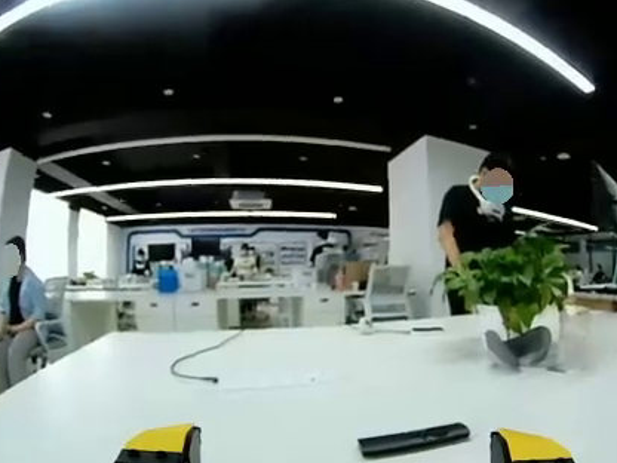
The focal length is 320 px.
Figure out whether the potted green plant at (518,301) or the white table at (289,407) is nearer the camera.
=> The white table
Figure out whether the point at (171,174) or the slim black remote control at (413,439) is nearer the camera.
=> The slim black remote control at (413,439)
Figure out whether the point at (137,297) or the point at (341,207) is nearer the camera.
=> The point at (137,297)
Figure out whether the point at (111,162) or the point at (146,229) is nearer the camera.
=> The point at (111,162)
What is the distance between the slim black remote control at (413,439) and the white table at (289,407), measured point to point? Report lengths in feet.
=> Around 0.7ft
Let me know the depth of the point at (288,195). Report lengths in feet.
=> Around 17.2ft
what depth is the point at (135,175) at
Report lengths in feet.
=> Around 14.5ft
